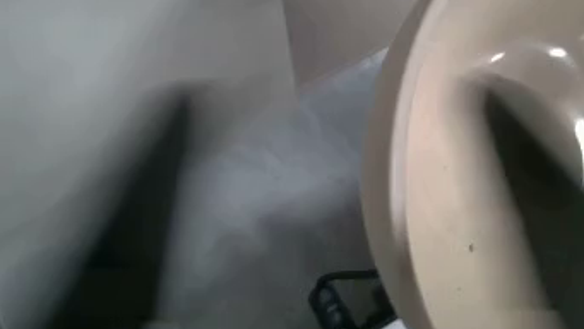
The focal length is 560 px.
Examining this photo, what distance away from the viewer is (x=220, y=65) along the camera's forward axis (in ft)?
1.265

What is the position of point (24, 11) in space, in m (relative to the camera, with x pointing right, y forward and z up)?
(-0.109, 0.225, 0.063)

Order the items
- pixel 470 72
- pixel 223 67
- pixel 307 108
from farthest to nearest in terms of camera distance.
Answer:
pixel 307 108 > pixel 223 67 > pixel 470 72

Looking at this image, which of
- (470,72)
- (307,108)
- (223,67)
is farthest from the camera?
(307,108)

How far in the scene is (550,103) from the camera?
0.194 m

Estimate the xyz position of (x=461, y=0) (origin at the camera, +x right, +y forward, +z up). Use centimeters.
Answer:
(5.2, 16.8, 5.0)

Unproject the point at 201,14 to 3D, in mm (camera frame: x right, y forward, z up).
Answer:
(-50, 303, 82)

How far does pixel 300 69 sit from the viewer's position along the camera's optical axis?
22.34 inches

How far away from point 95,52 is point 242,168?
41.1 cm

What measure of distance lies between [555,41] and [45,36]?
8.30 inches

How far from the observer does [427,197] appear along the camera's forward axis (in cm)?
18.6

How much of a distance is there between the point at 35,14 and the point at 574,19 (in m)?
0.208

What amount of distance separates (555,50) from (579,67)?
1.0cm

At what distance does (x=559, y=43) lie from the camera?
0.190 m

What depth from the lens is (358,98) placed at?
69.9 centimetres

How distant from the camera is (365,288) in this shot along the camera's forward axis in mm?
485

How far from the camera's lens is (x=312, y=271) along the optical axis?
0.677m

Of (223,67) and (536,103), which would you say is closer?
(536,103)

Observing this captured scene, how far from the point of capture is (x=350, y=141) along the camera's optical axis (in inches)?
27.32

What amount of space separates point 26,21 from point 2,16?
0.011 meters

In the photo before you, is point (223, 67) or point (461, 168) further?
point (223, 67)

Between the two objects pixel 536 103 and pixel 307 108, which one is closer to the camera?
pixel 536 103

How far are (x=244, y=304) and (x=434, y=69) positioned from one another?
21.00 inches
